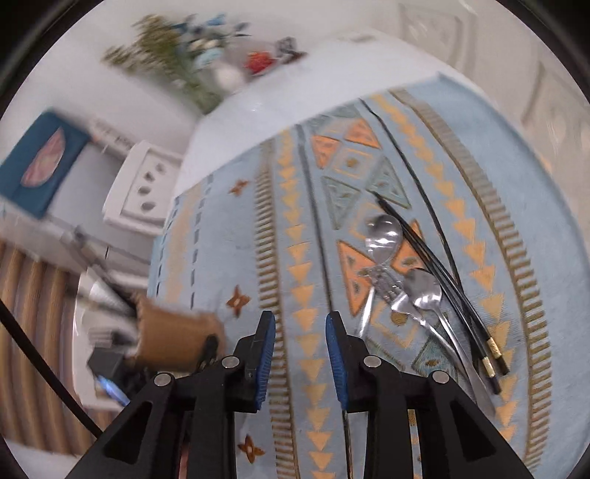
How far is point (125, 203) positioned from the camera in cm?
53.1

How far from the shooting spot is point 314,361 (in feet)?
0.72

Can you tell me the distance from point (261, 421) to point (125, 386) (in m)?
0.16

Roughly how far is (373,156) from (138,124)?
0.90 metres

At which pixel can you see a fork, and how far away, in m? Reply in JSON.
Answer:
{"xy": [391, 291], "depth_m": 0.206}

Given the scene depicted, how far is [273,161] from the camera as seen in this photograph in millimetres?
361

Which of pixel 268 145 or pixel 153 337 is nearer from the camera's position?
pixel 153 337

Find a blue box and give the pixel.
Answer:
(40, 162)

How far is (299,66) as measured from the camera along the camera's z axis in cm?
53.2

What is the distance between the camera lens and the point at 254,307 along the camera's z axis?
278 millimetres

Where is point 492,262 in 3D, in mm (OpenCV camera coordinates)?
(189, 1, 159)

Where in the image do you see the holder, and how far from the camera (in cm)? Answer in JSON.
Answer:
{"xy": [173, 339], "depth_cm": 21.6}

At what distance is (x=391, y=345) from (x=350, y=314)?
0.05 metres

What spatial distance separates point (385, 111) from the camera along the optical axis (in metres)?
0.28

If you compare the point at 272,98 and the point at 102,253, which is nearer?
the point at 272,98

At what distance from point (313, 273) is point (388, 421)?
0.21 m

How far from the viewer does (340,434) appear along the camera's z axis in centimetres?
17.6

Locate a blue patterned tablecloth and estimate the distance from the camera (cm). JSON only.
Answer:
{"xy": [228, 220], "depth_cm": 36.1}

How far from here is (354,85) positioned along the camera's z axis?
36.0cm

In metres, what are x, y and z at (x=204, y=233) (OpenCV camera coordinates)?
(-0.167, -0.051, 0.386)

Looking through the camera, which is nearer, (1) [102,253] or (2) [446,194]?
(2) [446,194]
